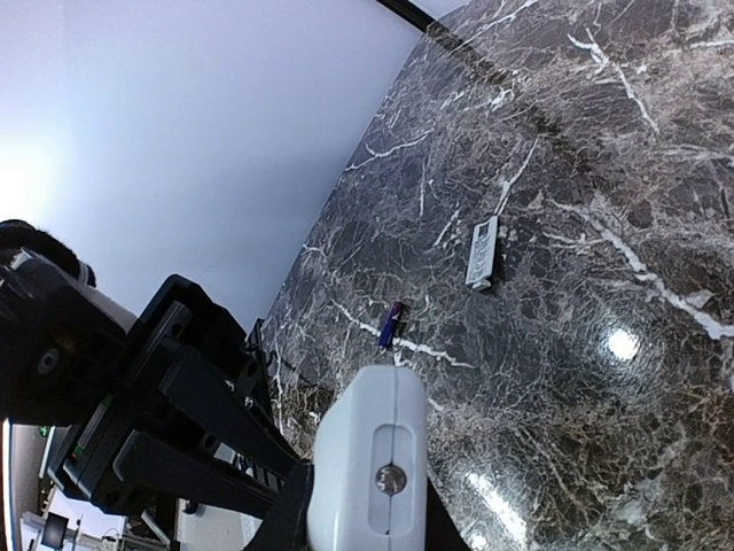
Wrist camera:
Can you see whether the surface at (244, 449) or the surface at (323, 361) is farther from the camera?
The surface at (323, 361)
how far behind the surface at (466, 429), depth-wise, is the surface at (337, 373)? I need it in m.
About 0.179 m
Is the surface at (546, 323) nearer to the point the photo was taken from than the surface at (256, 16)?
Yes
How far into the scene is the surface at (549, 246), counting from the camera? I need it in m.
About 0.224 m
